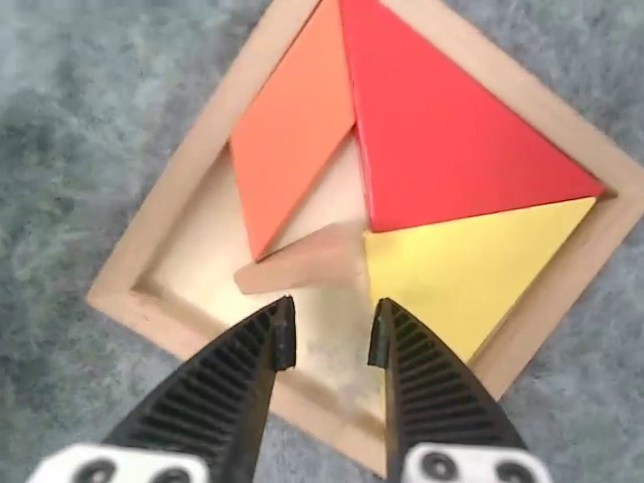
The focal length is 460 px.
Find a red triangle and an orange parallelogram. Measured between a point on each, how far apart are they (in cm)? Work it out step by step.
Red triangle: pixel (452, 130), depth ~ 13.0 cm
Orange parallelogram: pixel (297, 151), depth ~ 12.8 cm
Difference in the image plane ~ 4.4 cm
Depth difference = 13.0 - 12.8 = 0.2 cm
Distance = sqrt(difference in the image plane**2 + depth difference**2) = sqrt(4.4**2 + 0.2**2) = 4.4 cm
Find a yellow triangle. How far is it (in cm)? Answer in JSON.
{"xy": [473, 272], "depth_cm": 13.6}
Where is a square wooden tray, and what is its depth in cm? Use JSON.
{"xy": [176, 216], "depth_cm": 13.6}
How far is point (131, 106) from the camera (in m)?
0.13
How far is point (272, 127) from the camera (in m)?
0.13
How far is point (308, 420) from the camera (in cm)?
14.2
